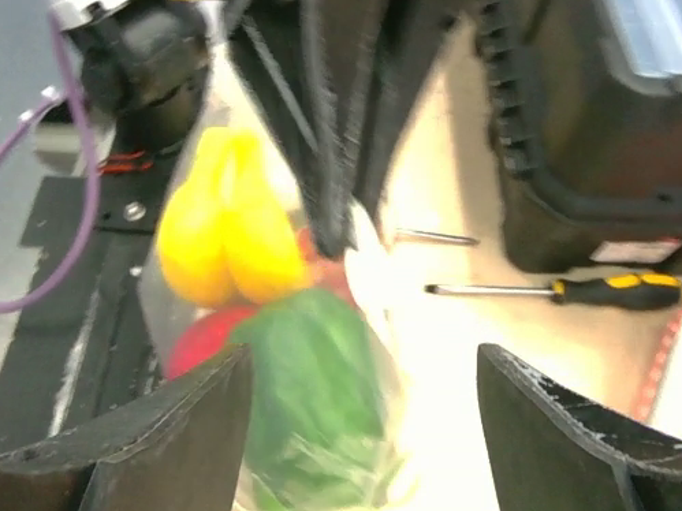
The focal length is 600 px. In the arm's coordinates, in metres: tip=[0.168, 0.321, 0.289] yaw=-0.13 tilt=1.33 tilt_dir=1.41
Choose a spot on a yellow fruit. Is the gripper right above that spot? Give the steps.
Yellow fruit: pixel (189, 235)
Spot straight below the gripper: (340, 444)
Offset right in the picture ≈ -0.073 m
Offset up in the picture ≈ 0.096 m
Picture right, in the arm's axes = (cos(yaw), sin(yaw)) = (cos(-0.13), sin(-0.13)) = (0.992, -0.130)
Picture up, in the arm's axes = (-sin(yaw), cos(yaw)) = (0.130, 0.992)
Move = offset right × picture right + offset up × picture up = -0.073 × (0.992, -0.130) + 0.096 × (0.130, 0.992) = (-0.060, 0.105) m
Goal = tip + move = (0.168, 0.321) + (-0.060, 0.105) = (0.108, 0.426) m
Distance to move = √((-0.060)² + 0.105²) = 0.121 m
Lined up (within 0.02 m)? 0.121 ≥ 0.02, so no
